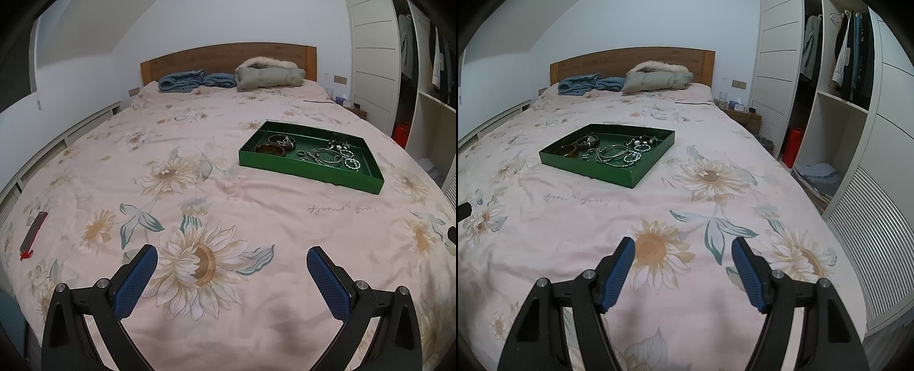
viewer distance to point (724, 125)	0.647 m.
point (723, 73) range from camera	1.539 m.
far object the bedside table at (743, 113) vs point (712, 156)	The bedside table at (743, 113).
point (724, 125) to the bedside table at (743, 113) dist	1.015 m.
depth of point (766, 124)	1.447 m.
